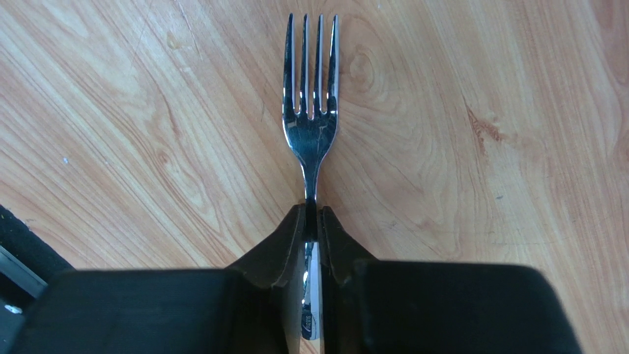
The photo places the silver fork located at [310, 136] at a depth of 13 cm.
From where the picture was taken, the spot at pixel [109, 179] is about 14 cm away.
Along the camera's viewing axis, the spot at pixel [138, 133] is 13 cm out.
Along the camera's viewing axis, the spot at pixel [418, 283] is 3 cm out.
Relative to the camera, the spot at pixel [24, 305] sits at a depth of 16 cm.
